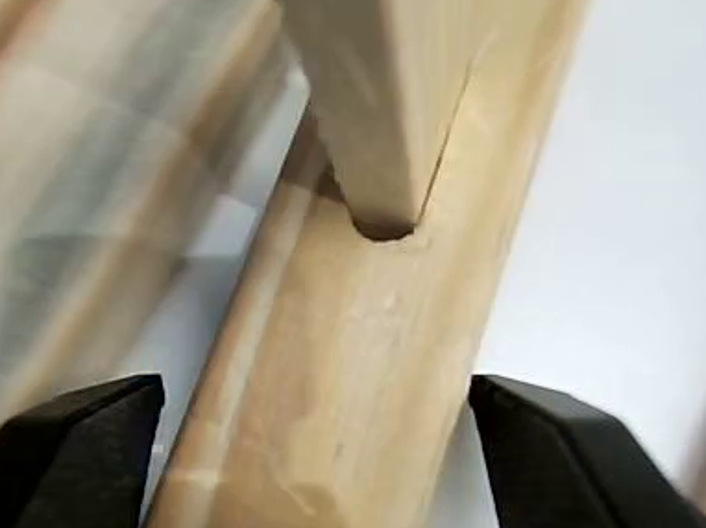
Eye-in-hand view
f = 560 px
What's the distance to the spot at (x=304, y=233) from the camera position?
9.1 centimeters from the camera.
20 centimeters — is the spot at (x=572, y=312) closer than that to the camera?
yes
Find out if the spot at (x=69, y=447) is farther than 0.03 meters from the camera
yes
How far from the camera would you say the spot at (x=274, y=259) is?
The camera is 9.1 centimeters from the spot at (x=274, y=259).
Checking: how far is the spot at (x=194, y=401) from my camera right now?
About 8.4 centimeters from the camera.
